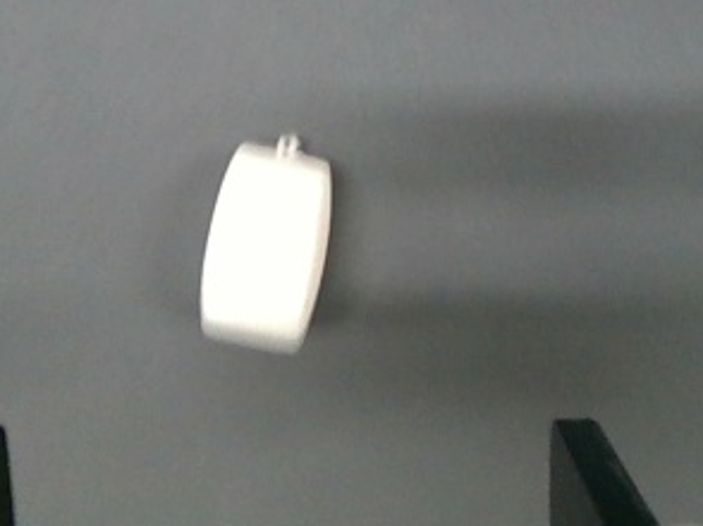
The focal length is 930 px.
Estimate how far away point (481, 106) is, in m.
0.316
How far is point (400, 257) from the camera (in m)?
0.326
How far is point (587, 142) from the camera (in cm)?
31.6
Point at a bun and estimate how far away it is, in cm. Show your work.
Position in the image: (273, 245)
Opposite edges: (206, 228), (328, 252)
Size in pixels = √((328 - 206)² + (252 - 228)²) = 124 px
True size ≈ 4.0 cm
Depth = focal length × true size / size in pixels = 930 × 4.0 / 124 = 30.0 cm
